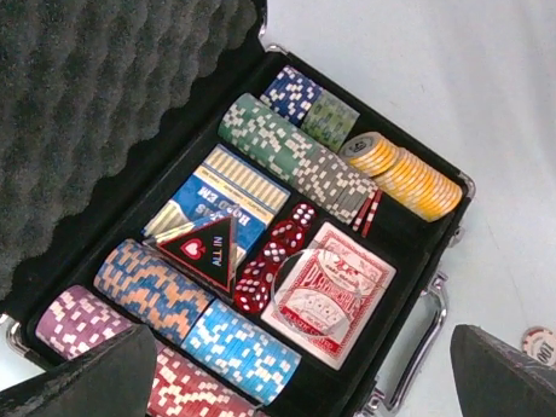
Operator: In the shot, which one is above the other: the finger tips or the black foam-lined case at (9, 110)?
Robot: the black foam-lined case at (9, 110)
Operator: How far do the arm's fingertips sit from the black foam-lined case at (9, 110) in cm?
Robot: 19.5 cm
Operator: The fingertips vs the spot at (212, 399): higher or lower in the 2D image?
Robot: higher
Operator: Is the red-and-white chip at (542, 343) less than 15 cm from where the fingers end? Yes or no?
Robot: no
